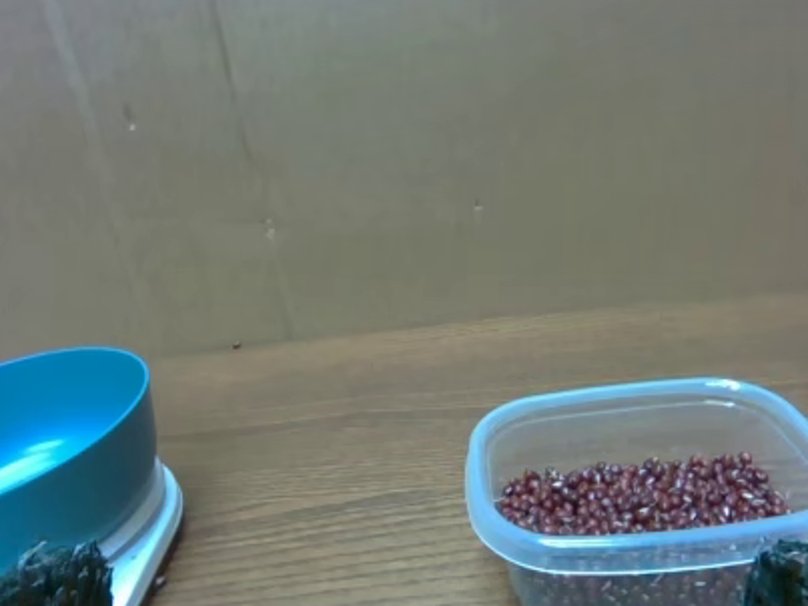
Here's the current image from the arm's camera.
The direction the white kitchen scale at column 135, row 548 must move sideways to be horizontally centred in the image is right.
Horizontal side of the blue bowl at column 5, row 464 where the fingertips appear: right
